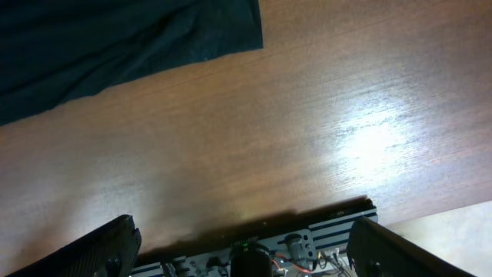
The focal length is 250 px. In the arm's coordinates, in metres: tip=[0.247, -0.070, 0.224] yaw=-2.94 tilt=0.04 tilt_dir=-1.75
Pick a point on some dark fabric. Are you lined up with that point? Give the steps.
Dark fabric: at (81, 45)
Where the gripper would land: (242, 94)
Gap right in the picture ~ -0.186 m
Gap up in the picture ~ 0.057 m
Picture right, in the arm's axes = (cos(yaw), sin(yaw)) = (cos(-2.94), sin(-2.94)) = (-0.980, -0.200)
Picture up, in the arm's axes = (-sin(yaw), cos(yaw)) = (0.200, -0.980)
Move = gap right * picture right + gap up * picture up = -0.186 * (-0.980, -0.200) + 0.057 * (0.200, -0.980) = (0.194, -0.019) m
New position = tip + move = (0.247, -0.070) + (0.194, -0.019) = (0.441, -0.089) m
Distance to move = sqrt(0.194**2 + (-0.019)**2) = 0.195 m
Lined up (within 0.02 m)? 0.195 >= 0.02, so no
